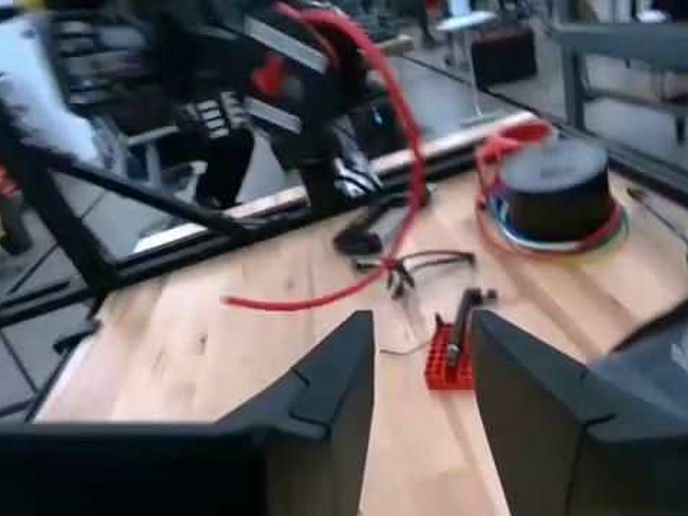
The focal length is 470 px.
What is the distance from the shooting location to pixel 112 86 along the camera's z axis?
0.983ft

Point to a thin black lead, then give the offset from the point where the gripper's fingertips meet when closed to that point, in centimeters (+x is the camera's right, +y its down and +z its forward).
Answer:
(426, 264), offset (7.4, -1.1, 40.2)

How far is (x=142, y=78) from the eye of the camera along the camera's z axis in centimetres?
30.4

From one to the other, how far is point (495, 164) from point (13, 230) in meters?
3.919

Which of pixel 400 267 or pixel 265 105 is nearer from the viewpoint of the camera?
pixel 265 105

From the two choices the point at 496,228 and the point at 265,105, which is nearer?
the point at 265,105

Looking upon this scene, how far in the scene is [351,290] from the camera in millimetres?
525

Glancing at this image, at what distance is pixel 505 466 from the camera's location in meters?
0.084

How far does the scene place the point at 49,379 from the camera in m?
0.573

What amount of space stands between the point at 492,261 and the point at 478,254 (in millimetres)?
23

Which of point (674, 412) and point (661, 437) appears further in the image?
point (674, 412)

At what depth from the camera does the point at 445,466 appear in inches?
12.30

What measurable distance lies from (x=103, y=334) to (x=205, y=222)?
200 mm

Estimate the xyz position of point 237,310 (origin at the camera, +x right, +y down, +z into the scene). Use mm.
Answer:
(-127, 63, 569)

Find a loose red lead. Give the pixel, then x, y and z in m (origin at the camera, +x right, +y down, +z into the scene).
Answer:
[350,291], at (0.008, 0.037, 0.523)

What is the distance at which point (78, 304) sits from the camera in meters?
0.731

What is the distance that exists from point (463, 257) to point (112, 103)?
1.158 feet

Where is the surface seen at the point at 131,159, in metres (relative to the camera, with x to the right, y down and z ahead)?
(-1.144, -0.532, 2.590)

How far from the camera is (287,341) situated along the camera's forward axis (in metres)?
0.486
